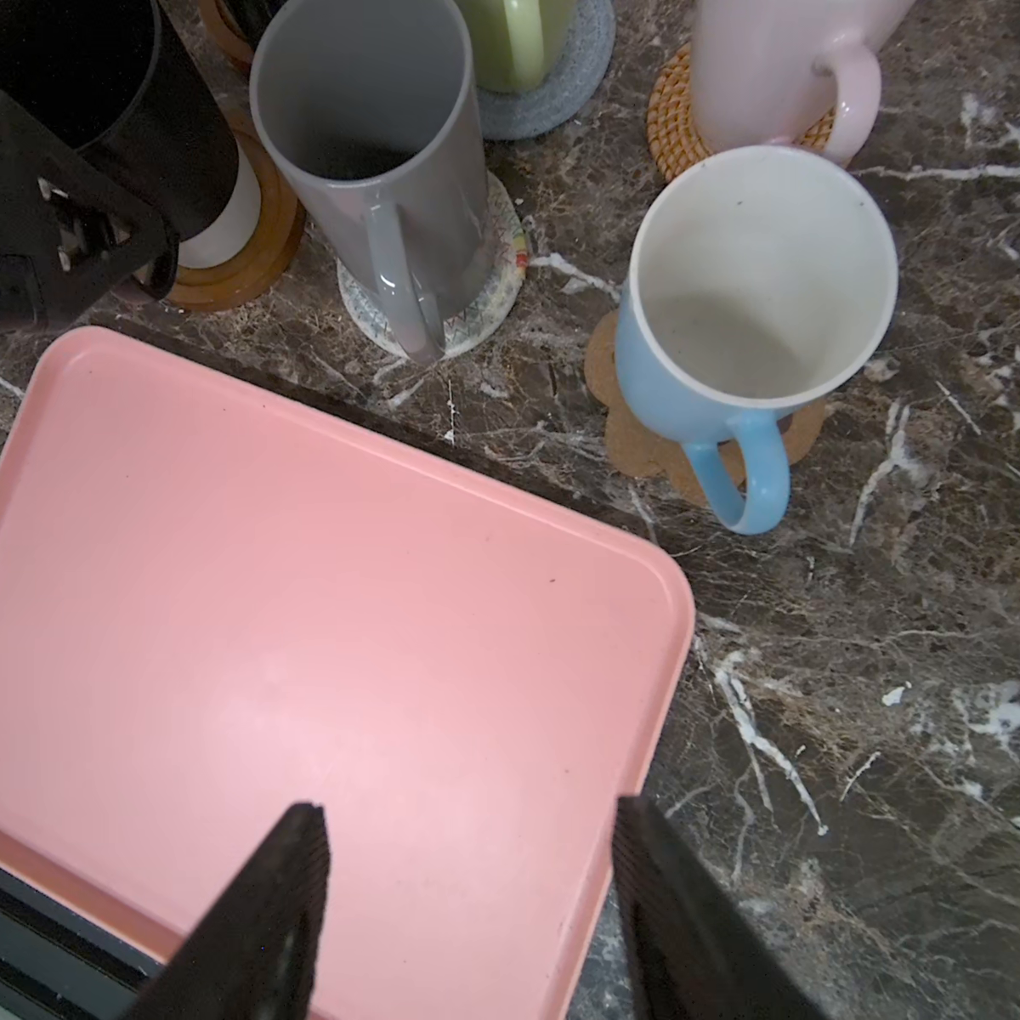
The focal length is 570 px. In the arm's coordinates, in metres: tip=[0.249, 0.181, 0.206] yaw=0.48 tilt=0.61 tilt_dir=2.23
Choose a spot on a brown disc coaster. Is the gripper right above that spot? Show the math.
Brown disc coaster: pixel (644, 455)
Where the gripper would land: (521, 673)
Error right in the image ≈ 0.063 m
Error up in the image ≈ 0.101 m
Image right, in the arm's axes = (cos(yaw), sin(yaw)) = (cos(0.48), sin(0.48)) = (0.887, 0.462)
Image up, in the arm's axes = (-sin(yaw), cos(yaw)) = (-0.462, 0.887)
Move = error right · image right + error up · image up = 0.063 · (0.887, 0.462) + 0.101 · (-0.462, 0.887) = (0.009, 0.119) m
Target = tip + move = (0.249, 0.181) + (0.009, 0.119) = (0.258, 0.300) m
Length of the move = √(0.009² + 0.119²) = 0.119 m
Lined up (within 0.02 m)? 0.119 ≥ 0.02, so no
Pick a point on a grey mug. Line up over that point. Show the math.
Grey mug: pixel (361, 69)
Where the gripper would land: (521, 673)
Error right in the image ≈ -0.062 m
Error up in the image ≈ 0.239 m
Image right, in the arm's axes = (cos(yaw), sin(yaw)) = (cos(0.48), sin(0.48)) = (0.887, 0.462)
Image up, in the arm's axes = (-sin(yaw), cos(yaw)) = (-0.462, 0.887)
Move = error right · image right + error up · image up = -0.062 · (0.887, 0.462) + 0.239 · (-0.462, 0.887) = (-0.165, 0.183) m
Target = tip + move = (0.249, 0.181) + (-0.165, 0.183) = (0.084, 0.364) m
Length of the move = √((-0.165)² + 0.183²) = 0.246 m
Lined up to begin with (within 0.02 m)? 0.246 ≥ 0.02, so no
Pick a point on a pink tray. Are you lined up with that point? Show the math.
Pink tray: pixel (253, 614)
Where the gripper would land: (521, 673)
Error right in the image ≈ -0.144 m
Error up in the image ≈ 0.025 m
Image right, in the arm's axes = (cos(yaw), sin(yaw)) = (cos(0.48), sin(0.48)) = (0.887, 0.462)
Image up, in the arm's axes = (-sin(yaw), cos(yaw)) = (-0.462, 0.887)
Move = error right · image right + error up · image up = -0.144 · (0.887, 0.462) + 0.025 · (-0.462, 0.887) = (-0.139, -0.044) m
Target = tip + move = (0.249, 0.181) + (-0.139, -0.044) = (0.110, 0.137) m
Length of the move = √((-0.139)² + (-0.044)²) = 0.146 m
Lined up (within 0.02 m)? 0.146 ≥ 0.02, so no
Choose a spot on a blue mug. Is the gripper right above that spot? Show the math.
Blue mug: pixel (757, 303)
Where the gripper would land: (521, 673)
Error right in the image ≈ 0.105 m
Error up in the image ≈ 0.154 m
Image right, in the arm's axes = (cos(yaw), sin(yaw)) = (cos(0.48), sin(0.48)) = (0.887, 0.462)
Image up, in the arm's axes = (-sin(yaw), cos(yaw)) = (-0.462, 0.887)
Move = error right · image right + error up · image up = 0.105 · (0.887, 0.462) + 0.154 · (-0.462, 0.887) = (0.022, 0.185) m
Target = tip + move = (0.249, 0.181) + (0.022, 0.185) = (0.271, 0.366) m
Length of the move = √(0.022² + 0.185²) = 0.186 m
Lined up (within 0.02 m)? 0.186 ≥ 0.02, so no
